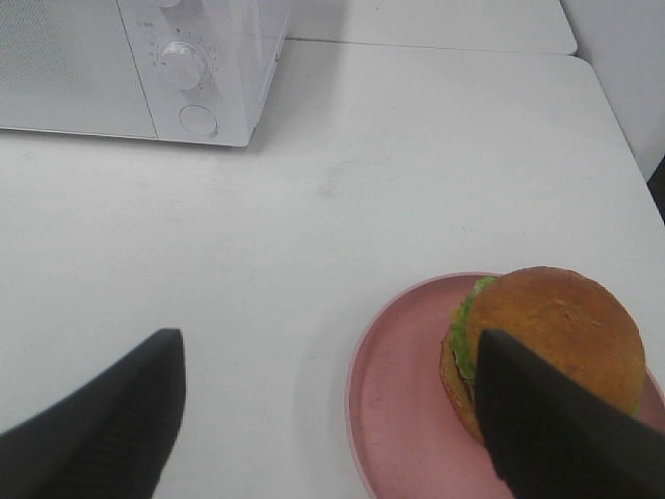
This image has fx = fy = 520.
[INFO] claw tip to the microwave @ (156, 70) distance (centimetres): 41.7
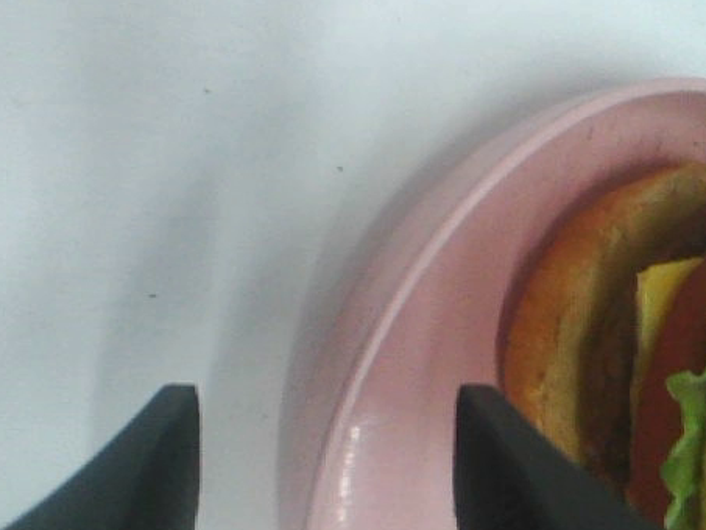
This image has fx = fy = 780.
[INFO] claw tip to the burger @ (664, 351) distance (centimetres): 8.5
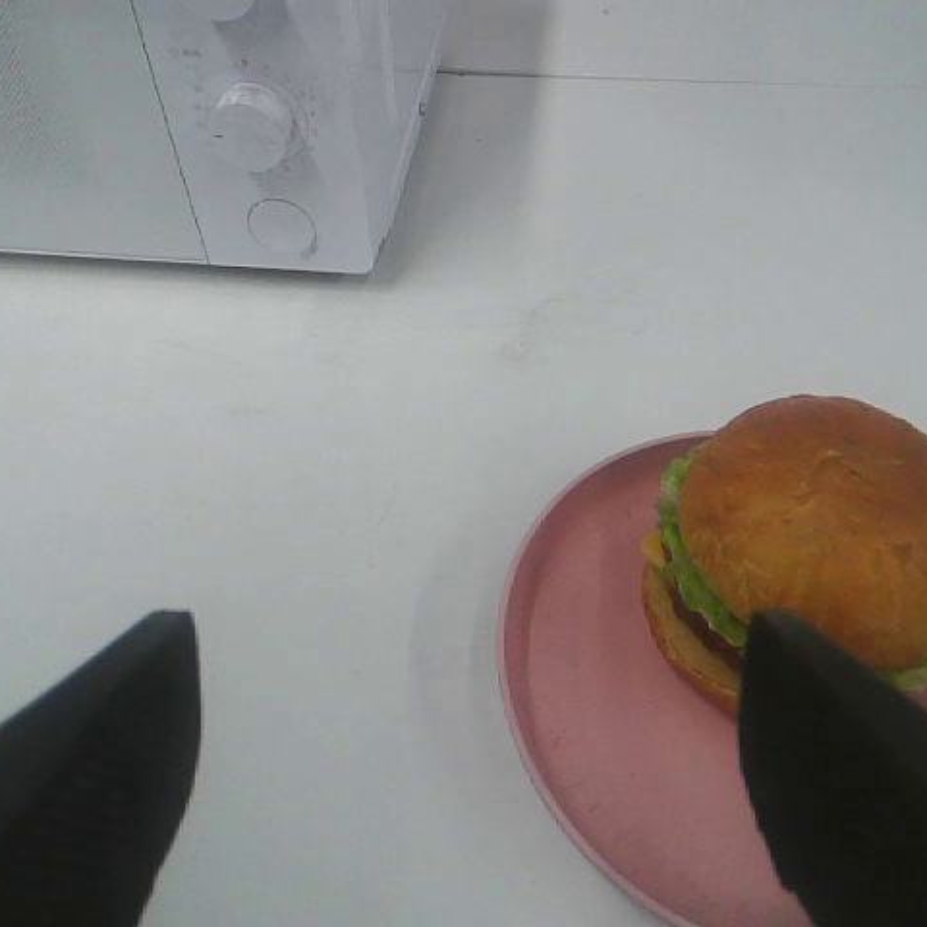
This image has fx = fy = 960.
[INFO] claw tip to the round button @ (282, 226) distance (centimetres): 42.4
